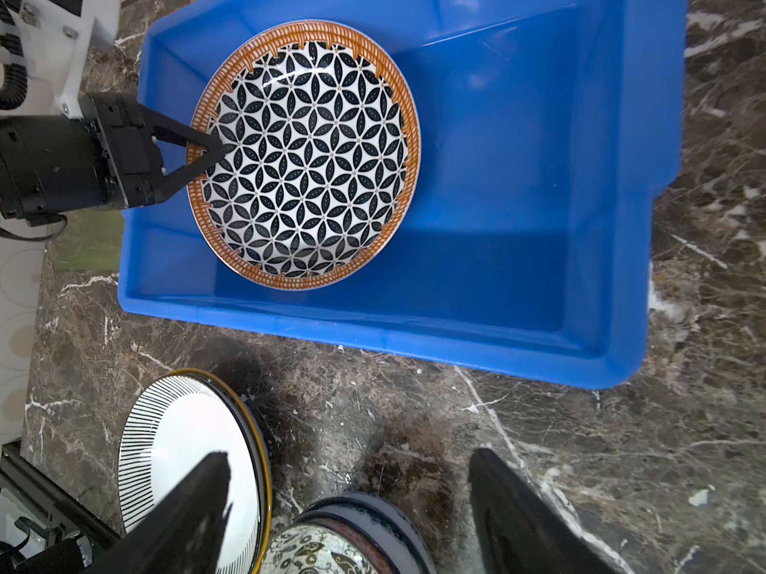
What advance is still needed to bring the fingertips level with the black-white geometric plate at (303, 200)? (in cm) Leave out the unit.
22.3
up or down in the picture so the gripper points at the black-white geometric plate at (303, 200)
up
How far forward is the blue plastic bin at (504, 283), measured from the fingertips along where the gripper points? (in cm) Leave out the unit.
14.4
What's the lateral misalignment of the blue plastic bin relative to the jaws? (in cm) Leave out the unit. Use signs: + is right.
11.3
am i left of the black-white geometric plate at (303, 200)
No
